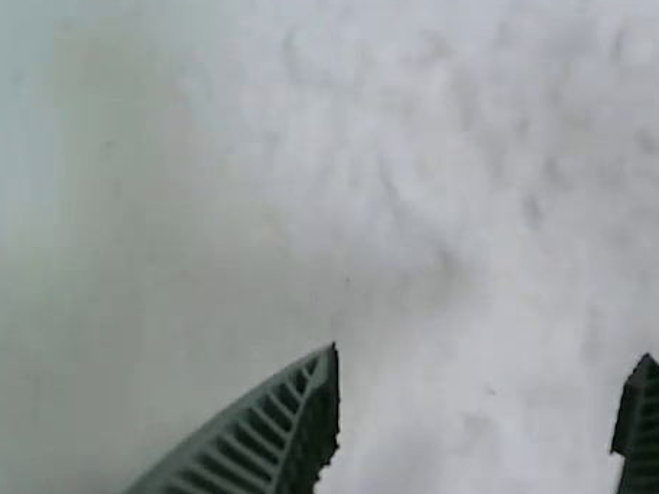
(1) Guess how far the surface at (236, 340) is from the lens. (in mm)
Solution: I'd estimate 193 millimeters.
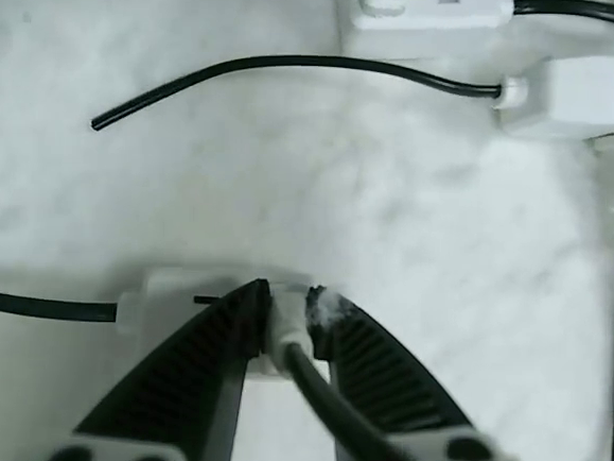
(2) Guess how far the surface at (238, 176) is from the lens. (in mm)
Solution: I'd estimate 146 millimeters.
